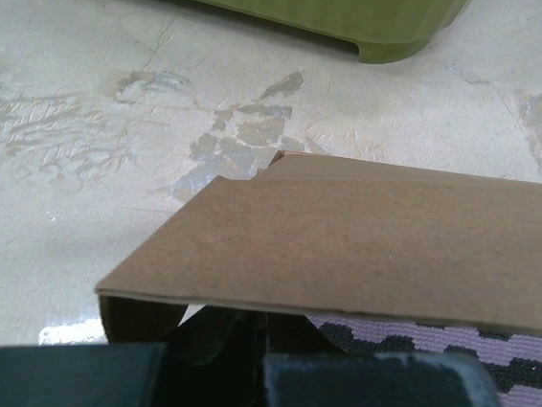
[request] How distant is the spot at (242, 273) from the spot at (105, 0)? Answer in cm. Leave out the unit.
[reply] 27.5
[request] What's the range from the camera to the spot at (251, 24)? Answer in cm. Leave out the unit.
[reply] 26.4
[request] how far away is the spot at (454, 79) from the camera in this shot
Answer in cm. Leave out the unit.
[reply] 25.4
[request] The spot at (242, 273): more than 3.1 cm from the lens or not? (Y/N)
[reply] Y
